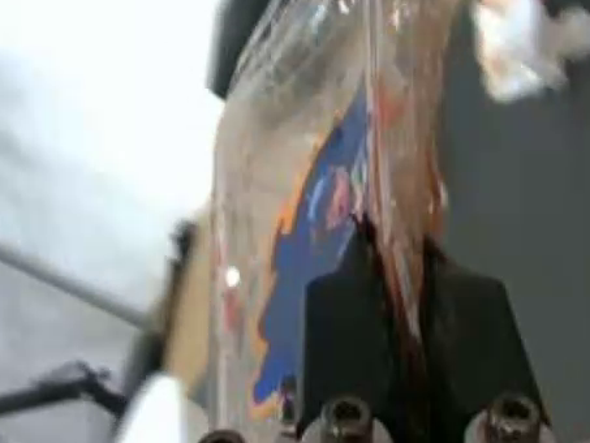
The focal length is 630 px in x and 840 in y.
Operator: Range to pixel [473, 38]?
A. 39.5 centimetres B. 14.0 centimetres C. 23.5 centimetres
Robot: A
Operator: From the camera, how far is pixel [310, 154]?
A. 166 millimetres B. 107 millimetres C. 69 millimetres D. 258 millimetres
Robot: A
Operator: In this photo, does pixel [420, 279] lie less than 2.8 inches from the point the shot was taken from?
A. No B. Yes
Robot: A
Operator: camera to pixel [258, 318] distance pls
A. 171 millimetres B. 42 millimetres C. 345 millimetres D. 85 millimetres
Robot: A
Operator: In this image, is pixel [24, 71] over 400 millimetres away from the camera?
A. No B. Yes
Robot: B
